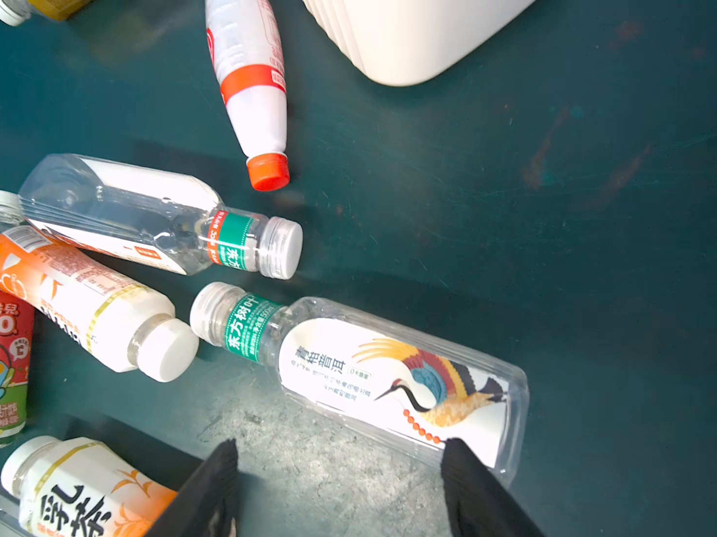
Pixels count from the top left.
Lateral shift needed to align the end effector with the crane-label bottle at (374,365)? Roughly is fine. 24mm to the right
How far does the TCP still need to travel forward to reach the level of the crane-label bottle at (374,365)? Roughly is fine. Approx. 73mm
